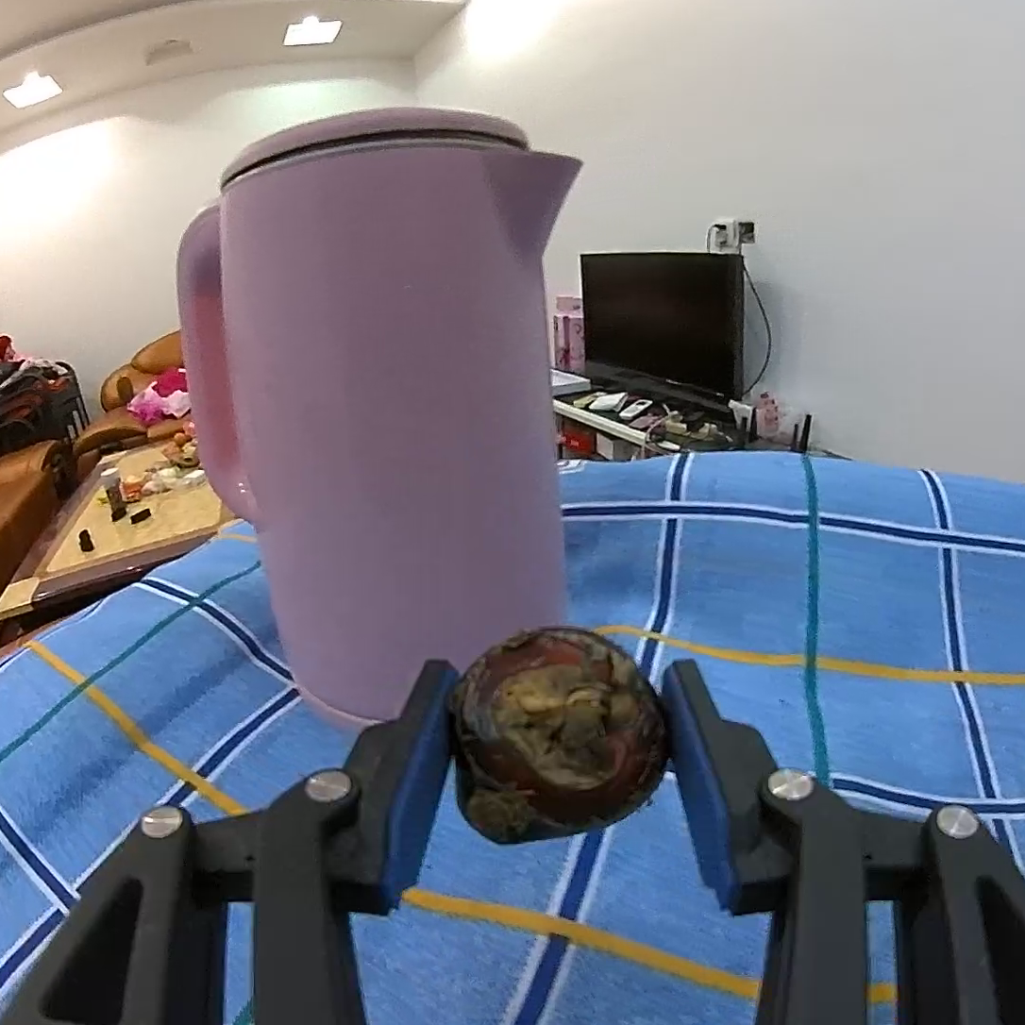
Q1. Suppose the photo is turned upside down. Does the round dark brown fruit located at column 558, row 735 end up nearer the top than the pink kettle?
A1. yes

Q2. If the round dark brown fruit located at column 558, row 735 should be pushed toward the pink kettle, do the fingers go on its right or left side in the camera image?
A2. right

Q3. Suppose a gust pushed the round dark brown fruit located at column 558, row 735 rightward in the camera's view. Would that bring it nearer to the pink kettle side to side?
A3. no

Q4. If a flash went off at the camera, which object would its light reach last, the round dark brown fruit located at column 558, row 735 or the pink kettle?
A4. the pink kettle

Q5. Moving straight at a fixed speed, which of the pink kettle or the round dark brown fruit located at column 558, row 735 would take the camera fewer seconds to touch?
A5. the round dark brown fruit

